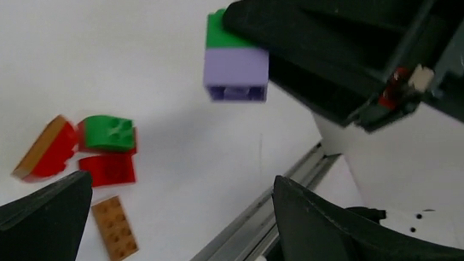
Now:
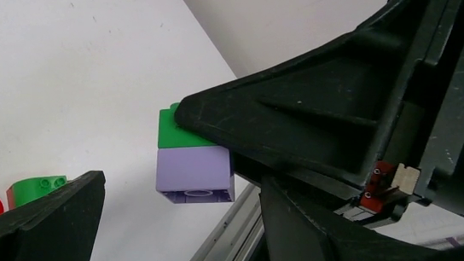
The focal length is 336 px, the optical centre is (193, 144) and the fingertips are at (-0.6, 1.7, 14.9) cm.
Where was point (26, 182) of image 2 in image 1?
[96, 118]
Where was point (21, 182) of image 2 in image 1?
[92, 118]
